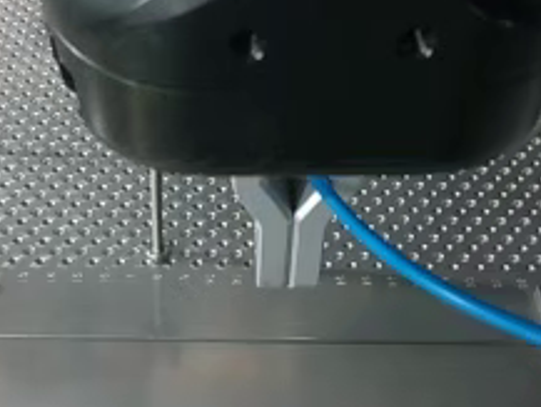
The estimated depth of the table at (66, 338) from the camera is 52 centimetres.
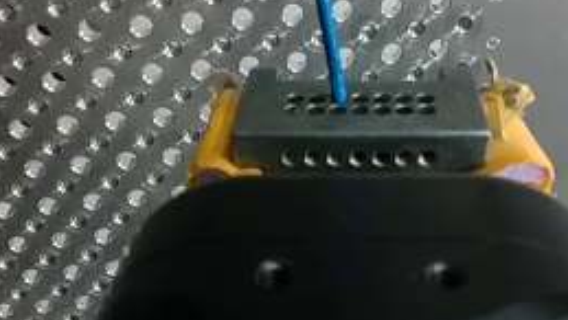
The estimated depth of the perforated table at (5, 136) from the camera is 30 centimetres.
